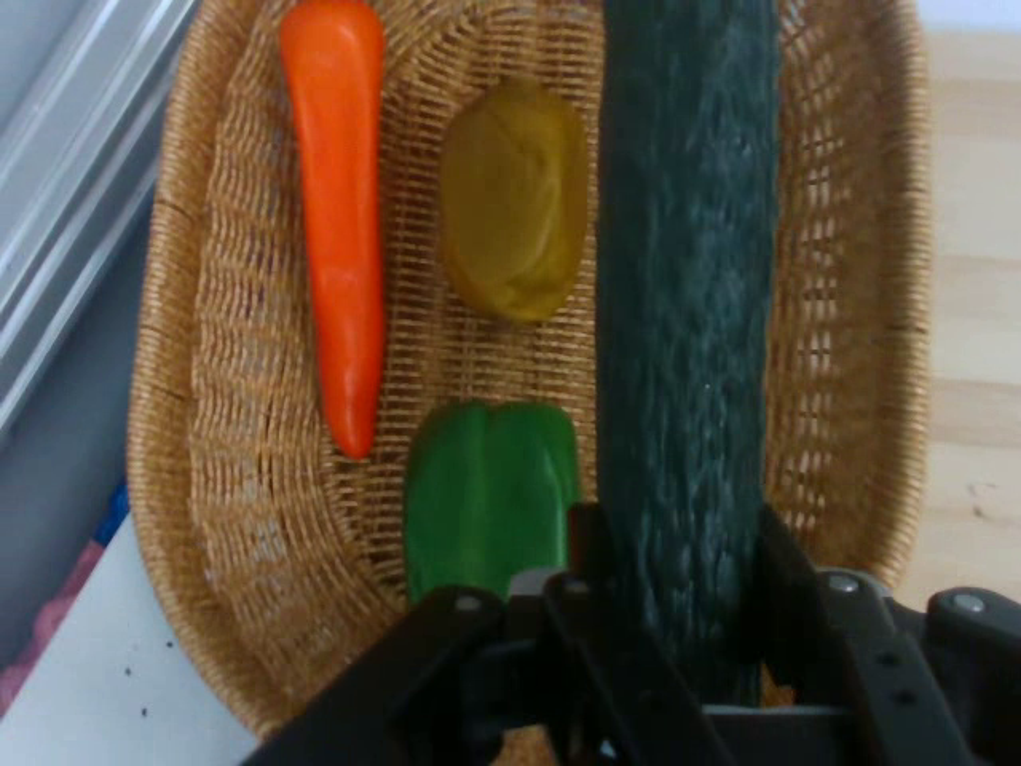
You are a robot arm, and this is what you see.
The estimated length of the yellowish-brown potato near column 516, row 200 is 92mm.
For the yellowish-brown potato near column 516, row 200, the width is 54mm.
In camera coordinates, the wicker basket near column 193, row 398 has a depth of 367mm.
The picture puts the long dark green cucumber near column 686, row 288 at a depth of 146mm.
